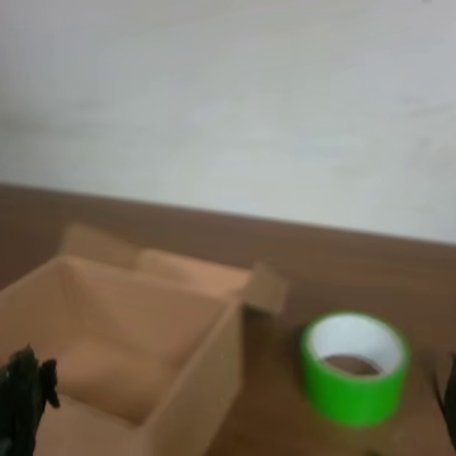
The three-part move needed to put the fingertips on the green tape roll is 89 millimetres right, 191 millimetres down and 170 millimetres forward.
